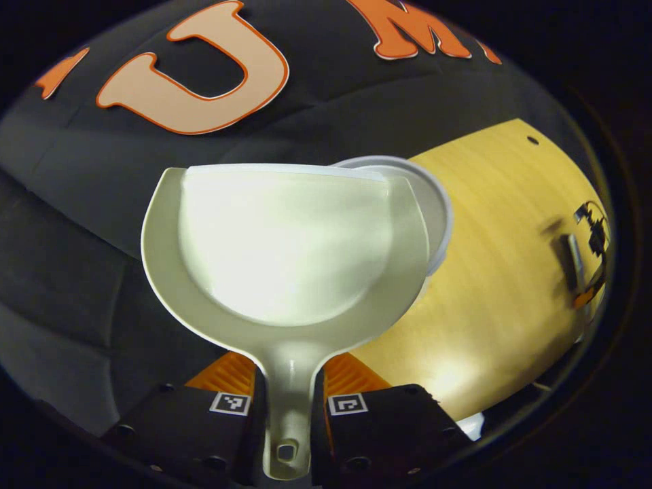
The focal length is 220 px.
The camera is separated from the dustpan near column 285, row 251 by 14.1 cm.
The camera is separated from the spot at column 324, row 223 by 14.9 cm.
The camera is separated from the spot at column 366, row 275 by 15.2 cm.
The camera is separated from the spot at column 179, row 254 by 12.3 cm.
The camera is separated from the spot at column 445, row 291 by 36.7 cm.
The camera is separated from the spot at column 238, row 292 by 13.0 cm.
